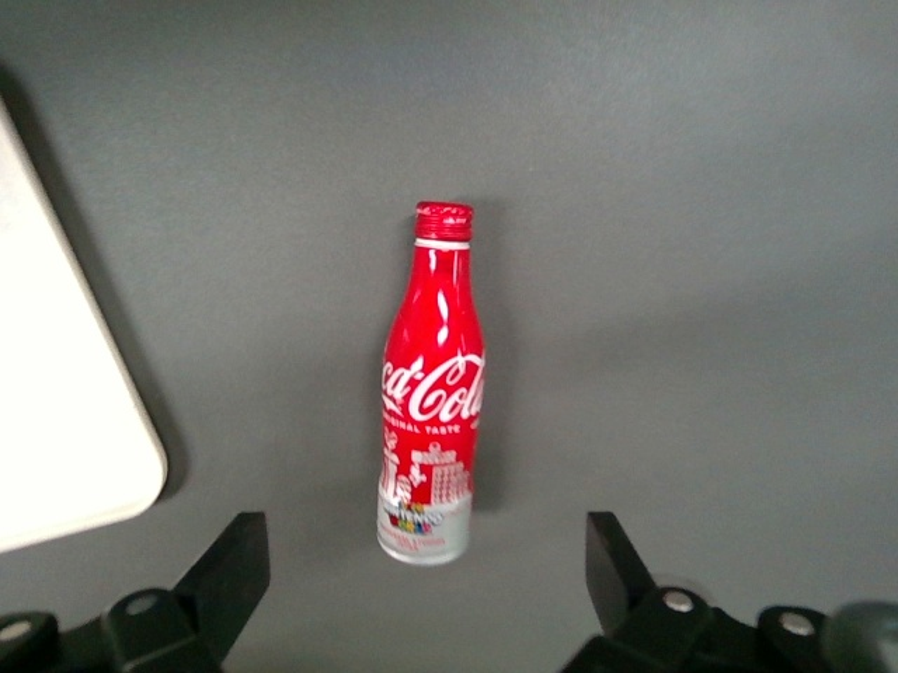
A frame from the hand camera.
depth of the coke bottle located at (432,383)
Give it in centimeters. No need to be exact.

25 centimeters

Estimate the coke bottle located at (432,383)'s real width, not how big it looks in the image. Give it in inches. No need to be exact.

2 inches

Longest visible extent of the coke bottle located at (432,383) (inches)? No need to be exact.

7 inches

